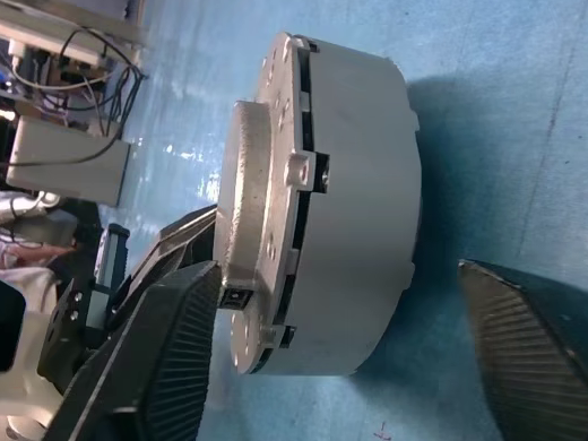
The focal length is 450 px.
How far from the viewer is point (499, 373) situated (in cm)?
8.2

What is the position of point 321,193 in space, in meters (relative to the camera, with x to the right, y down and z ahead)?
(0.006, -0.005, 0.092)

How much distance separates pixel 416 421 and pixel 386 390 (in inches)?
0.55

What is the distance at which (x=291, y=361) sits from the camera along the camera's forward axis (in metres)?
0.110

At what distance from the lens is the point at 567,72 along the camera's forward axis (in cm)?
9.6

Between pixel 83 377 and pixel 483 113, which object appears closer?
pixel 83 377

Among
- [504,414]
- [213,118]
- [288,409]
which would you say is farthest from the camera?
[213,118]

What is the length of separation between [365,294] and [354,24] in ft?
0.415

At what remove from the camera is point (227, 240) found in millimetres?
113

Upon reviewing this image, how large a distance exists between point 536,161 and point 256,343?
76 mm

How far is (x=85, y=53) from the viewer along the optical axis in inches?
29.17

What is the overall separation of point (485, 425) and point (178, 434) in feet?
0.214

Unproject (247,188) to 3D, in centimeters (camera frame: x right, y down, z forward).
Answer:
(-1.1, -0.8, 10.5)

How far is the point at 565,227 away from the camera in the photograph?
90mm

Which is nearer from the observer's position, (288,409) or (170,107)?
(288,409)

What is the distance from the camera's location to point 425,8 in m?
0.143

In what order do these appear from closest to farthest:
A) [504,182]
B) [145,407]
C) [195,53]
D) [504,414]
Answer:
1. [145,407]
2. [504,414]
3. [504,182]
4. [195,53]

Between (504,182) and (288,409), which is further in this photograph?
(288,409)

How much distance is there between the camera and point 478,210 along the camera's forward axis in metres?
0.108

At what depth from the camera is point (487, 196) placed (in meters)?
0.107

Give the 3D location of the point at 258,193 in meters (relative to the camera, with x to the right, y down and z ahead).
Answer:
(-0.008, -0.006, 0.105)

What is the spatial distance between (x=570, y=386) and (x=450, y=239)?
0.053 metres

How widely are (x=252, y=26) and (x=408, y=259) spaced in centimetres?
24.2
